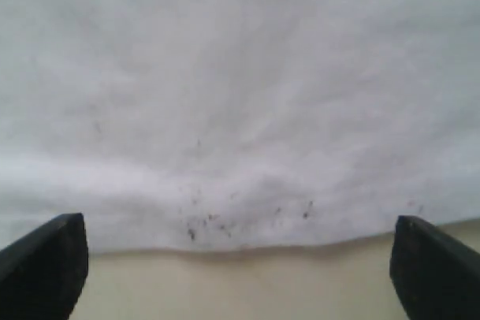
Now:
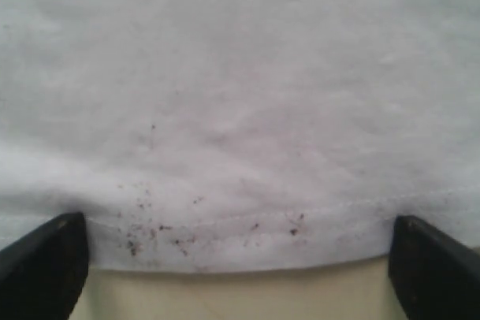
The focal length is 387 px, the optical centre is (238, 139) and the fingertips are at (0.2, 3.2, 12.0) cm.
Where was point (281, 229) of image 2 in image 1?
[297, 213]
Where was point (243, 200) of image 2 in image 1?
[267, 191]
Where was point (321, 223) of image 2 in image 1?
[328, 207]
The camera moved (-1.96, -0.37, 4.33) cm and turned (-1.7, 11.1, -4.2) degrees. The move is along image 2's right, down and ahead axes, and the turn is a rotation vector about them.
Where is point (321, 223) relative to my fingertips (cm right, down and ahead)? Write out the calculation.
Match in image 1: (328, 207)
Lens distortion: small
Corrected for the turn = (328, 207) rotated by (1.7, -11.1, 4.2) degrees = (247, 197)
Disparity in x = 247 − 321 = -74 px
Pixels from centre = 247 − 238 = 9 px
Depth = (focal length × move right − pixels from centre × move ahead) / disparity = (387 × (-1.96) − 9 × 4.33) / (-74) = (-758.52 − 38.97) / (-74) = -797.49 / (-74) = 10.8 cm
Right of the camera = (x − centre x) × depth / focal length = (321 − 238) × 10.8 / 387 = 2.3 cm
Down from the camera = (y − centre y) × depth / focal length = (223 − 139) × 10.8 / 387 = 2.3 cm
From the fingertips = (right, down, depth) − fingertips = (2.3, 2.3, 10.8) − (0.2, 3.2, 12.0) = (2.1, -0.9, -1.2) cm
Would the fingertips close on that exact spot? maybe
